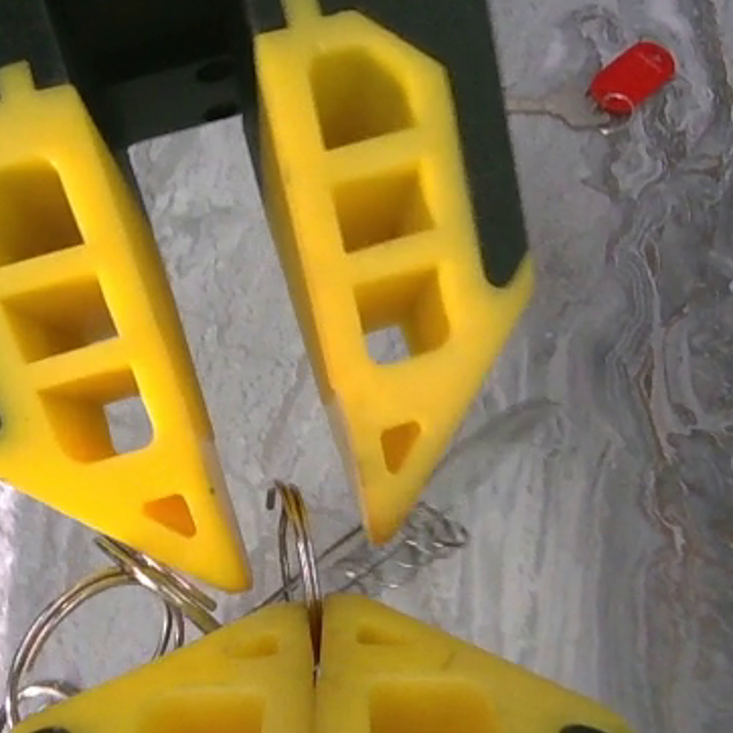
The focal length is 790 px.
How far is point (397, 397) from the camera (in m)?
0.09
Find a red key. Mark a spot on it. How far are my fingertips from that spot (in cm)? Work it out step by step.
Where the fingertips would meet: pixel (315, 640), depth ≈ 9.3 cm
Red key: pixel (642, 67), depth ≈ 34.6 cm
Ahead = object depth − fingertip depth = 34.6 − 9.3 = 25.3 cm
Right of the fingertips ≈ 14.7 cm
Down from the fingertips ≈ -15.6 cm
Distance = √(ahead² + right² + down²) = √(25.3² + 14.7² + (-15.6)²) = 33.2 cm
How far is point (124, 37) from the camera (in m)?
0.11
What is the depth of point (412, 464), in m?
0.10
